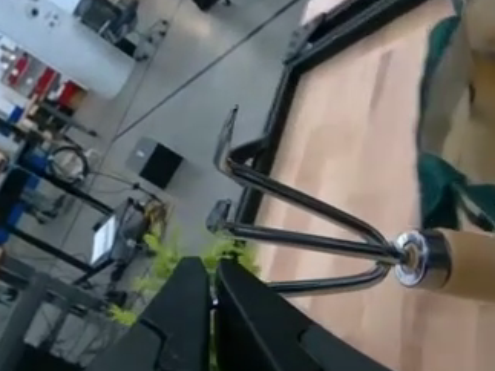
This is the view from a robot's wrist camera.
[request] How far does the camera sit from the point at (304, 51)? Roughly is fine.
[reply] about 0.7 meters
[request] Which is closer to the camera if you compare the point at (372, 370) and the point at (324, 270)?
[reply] the point at (372, 370)
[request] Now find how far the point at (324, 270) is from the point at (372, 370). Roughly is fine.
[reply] about 0.4 meters
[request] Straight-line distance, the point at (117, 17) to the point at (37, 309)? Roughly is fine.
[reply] about 2.7 meters
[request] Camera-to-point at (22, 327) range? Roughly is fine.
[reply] about 2.7 meters
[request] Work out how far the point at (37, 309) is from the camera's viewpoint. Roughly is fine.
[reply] about 2.8 meters
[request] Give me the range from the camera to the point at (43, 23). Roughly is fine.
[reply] about 4.1 meters
